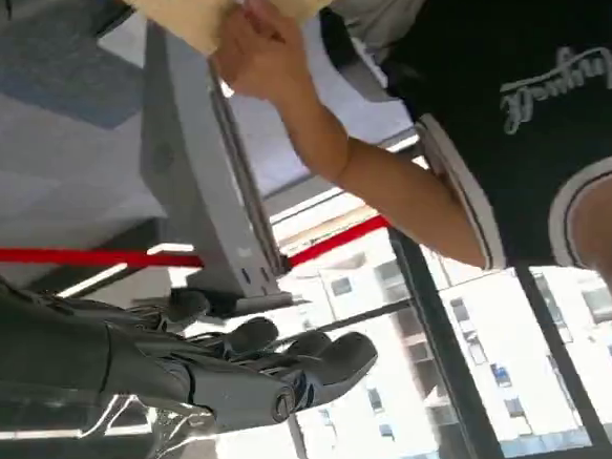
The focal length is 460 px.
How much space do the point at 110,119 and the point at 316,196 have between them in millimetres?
2209

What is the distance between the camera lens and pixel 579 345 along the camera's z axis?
10.176 ft

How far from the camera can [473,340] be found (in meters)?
3.373

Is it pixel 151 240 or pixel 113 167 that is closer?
pixel 113 167

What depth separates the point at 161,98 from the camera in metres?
1.378

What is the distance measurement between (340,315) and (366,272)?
457mm

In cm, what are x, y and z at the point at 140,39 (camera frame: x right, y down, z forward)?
(-57.6, -66.1, 151.2)

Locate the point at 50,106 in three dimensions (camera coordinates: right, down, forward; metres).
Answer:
(-1.040, -0.503, 1.739)

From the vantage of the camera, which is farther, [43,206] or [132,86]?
[43,206]

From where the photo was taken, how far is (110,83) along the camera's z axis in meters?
1.743

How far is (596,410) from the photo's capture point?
3012 mm

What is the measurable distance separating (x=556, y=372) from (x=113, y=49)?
3.218 m

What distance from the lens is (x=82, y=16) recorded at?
137.1cm

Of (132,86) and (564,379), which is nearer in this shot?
(132,86)

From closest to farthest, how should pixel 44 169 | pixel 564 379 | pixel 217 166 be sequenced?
pixel 217 166
pixel 44 169
pixel 564 379

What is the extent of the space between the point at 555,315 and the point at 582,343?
0.717ft

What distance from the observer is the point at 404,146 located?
3.619 m

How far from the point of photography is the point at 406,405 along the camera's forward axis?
3.790 metres

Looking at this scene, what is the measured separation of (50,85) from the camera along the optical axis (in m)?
1.624

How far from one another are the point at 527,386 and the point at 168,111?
2.999 metres

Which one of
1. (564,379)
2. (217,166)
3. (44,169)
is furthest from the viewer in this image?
(564,379)

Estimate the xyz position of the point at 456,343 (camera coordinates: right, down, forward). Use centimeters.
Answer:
(105.8, 81.7, 337.3)

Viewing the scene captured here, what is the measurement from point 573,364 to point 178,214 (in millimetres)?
2849
